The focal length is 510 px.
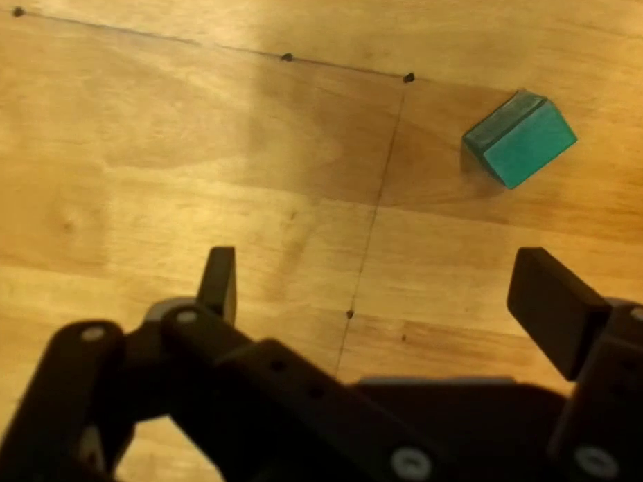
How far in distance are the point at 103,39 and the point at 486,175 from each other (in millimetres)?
234

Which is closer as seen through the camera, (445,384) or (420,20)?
(445,384)

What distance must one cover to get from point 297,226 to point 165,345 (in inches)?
8.58

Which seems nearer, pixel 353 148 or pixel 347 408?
pixel 347 408

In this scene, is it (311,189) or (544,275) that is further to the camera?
(311,189)

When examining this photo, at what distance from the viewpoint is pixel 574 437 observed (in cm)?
7.4

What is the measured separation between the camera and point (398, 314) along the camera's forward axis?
0.350 meters

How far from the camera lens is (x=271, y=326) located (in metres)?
0.349

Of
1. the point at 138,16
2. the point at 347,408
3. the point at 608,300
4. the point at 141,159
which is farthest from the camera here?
the point at 141,159

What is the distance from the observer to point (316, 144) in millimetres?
302

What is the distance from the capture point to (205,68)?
282 millimetres

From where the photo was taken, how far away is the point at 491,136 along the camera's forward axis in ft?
0.907

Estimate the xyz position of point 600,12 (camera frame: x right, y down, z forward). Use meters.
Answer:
(0.146, -0.120, 0.280)

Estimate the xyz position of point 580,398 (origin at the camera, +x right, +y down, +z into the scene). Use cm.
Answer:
(4.1, 2.5, 8.4)

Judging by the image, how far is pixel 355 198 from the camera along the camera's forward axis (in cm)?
31.7

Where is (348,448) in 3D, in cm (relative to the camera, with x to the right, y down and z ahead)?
(0.4, 2.9, 7.1)

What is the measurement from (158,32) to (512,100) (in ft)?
0.652

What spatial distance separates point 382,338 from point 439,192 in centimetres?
11.0

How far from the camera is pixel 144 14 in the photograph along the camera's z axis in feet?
0.886

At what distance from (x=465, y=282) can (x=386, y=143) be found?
0.360ft

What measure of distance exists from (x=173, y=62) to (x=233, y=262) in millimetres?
181

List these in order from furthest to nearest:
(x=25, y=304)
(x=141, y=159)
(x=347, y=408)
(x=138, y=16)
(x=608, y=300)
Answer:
(x=25, y=304), (x=141, y=159), (x=138, y=16), (x=608, y=300), (x=347, y=408)

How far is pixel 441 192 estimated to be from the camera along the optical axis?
317 millimetres
